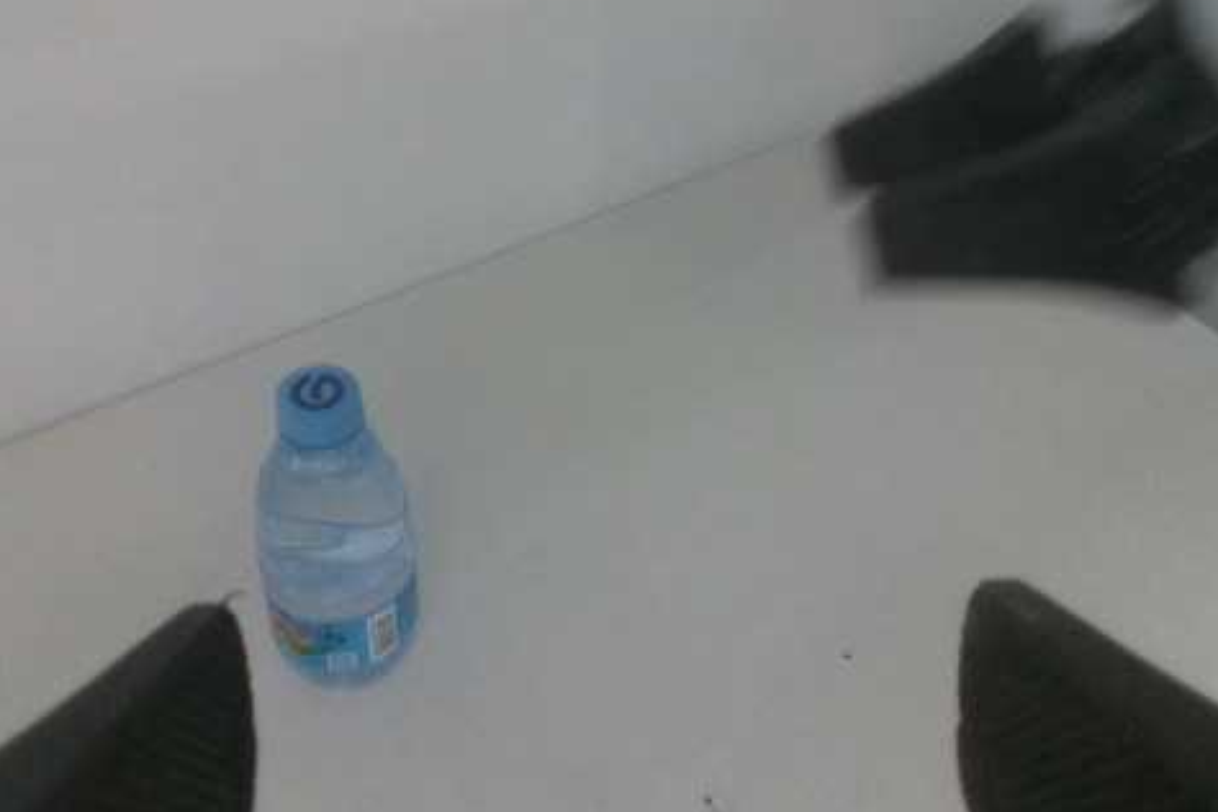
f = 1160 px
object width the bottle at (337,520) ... 6.4 centimetres
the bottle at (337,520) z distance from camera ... 45.7 centimetres
